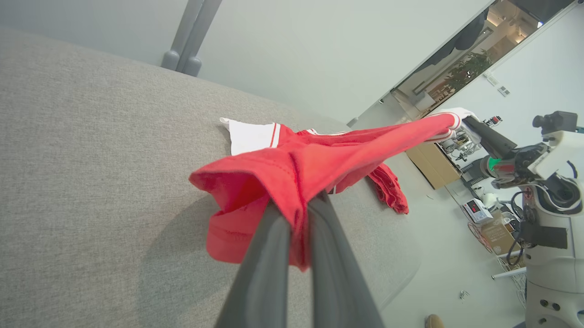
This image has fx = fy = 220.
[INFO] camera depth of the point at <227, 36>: 67 centimeters
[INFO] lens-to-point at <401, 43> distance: 95 centimeters
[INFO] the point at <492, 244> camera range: 252 centimeters
